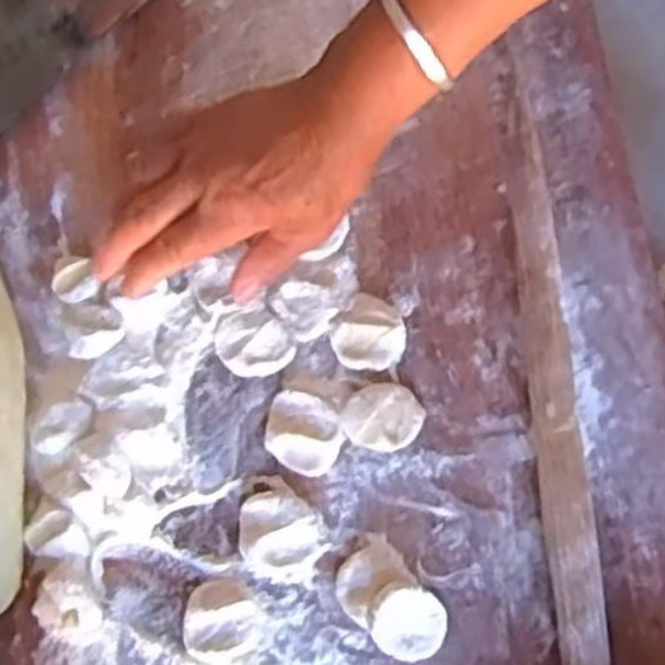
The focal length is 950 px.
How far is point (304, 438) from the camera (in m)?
0.487
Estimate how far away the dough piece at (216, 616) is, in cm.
47.0
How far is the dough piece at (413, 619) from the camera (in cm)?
46.4
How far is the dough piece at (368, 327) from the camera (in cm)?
50.4
